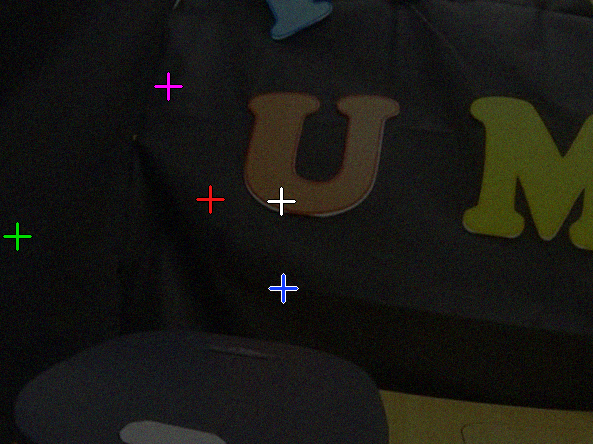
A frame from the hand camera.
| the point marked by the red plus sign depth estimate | 84.0 centimeters |
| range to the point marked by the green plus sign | 73.6 centimeters |
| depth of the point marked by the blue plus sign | 78.2 centimeters |
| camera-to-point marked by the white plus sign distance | 80.9 centimeters |
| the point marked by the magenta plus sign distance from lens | 92.3 centimeters |
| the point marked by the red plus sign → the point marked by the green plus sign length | 40.8 centimeters |
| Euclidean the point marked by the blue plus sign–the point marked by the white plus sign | 18.5 centimeters |
